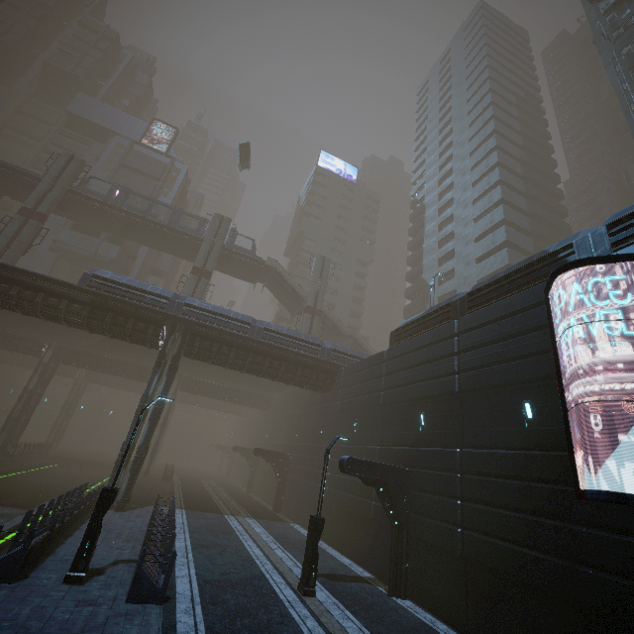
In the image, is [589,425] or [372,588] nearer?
[589,425]

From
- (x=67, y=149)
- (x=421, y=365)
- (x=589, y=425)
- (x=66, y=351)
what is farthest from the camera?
(x=67, y=149)

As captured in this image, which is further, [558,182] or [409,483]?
[558,182]

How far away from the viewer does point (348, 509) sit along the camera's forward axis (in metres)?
19.1

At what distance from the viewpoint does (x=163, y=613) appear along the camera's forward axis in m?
8.67

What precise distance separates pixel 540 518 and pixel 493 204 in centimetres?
3571

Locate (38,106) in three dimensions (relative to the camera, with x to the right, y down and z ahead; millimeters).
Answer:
(-53743, -40570, 61094)

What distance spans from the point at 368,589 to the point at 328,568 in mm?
2598

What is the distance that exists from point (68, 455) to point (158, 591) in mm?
46830

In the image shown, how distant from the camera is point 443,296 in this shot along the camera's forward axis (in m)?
40.1

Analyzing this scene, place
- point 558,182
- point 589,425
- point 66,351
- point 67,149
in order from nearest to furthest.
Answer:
1. point 589,425
2. point 66,351
3. point 558,182
4. point 67,149

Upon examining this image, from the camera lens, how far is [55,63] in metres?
62.8

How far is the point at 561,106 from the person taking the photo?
240 ft

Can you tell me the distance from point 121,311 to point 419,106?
232 ft

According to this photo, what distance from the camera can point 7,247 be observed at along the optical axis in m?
29.4

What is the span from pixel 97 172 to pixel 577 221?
270ft

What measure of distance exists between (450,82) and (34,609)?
75040 millimetres

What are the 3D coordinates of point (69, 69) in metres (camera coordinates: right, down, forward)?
(-49.10, -49.10, 62.97)

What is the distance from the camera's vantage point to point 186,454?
71000mm

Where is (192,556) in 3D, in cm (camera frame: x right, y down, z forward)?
(-530, 1019, 1351)

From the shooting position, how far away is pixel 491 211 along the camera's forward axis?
36.3 m

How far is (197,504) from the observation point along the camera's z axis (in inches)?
995

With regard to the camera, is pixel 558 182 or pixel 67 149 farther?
pixel 67 149
